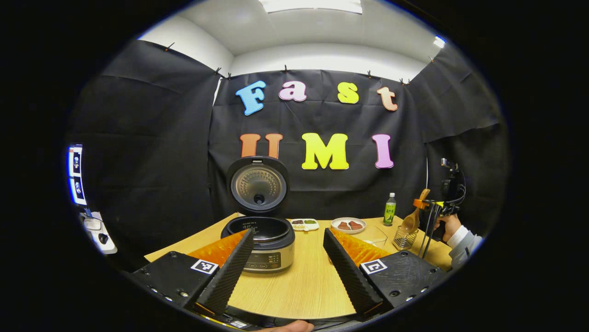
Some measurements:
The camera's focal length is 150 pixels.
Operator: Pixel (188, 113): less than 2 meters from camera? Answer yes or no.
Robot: yes
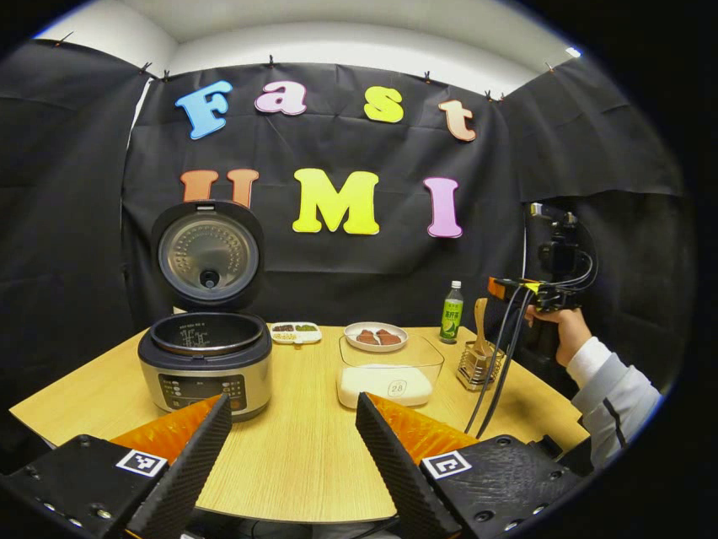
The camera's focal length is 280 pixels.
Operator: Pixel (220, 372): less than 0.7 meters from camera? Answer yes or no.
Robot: yes
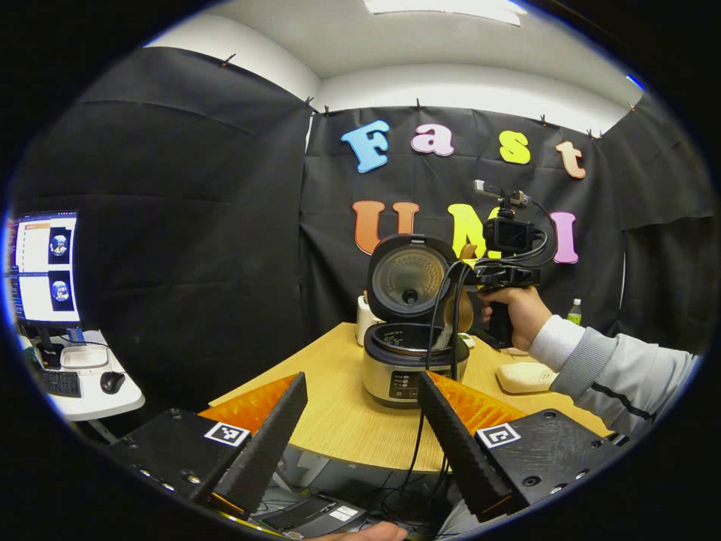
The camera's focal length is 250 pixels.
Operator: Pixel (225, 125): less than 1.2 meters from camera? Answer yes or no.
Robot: yes
